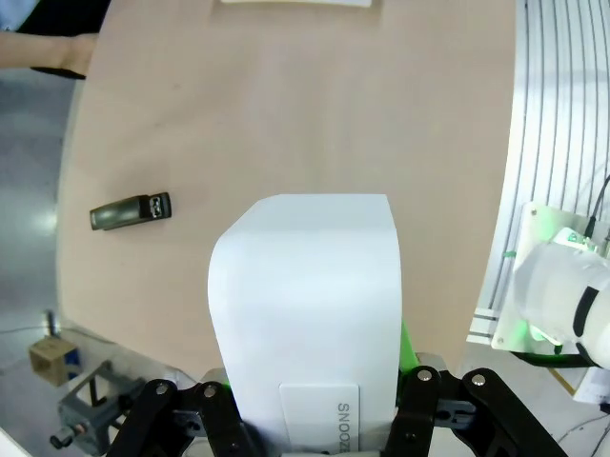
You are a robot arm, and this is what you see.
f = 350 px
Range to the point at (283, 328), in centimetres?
The depth is 8.3 cm.

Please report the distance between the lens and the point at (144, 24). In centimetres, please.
40.1 cm, roughly.

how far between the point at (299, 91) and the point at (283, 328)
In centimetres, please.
36.4 cm

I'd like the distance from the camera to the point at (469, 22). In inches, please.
Somewhere near 13.7 in.

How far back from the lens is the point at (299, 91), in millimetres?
Looks like 390 mm.

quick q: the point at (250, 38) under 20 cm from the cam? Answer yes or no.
no

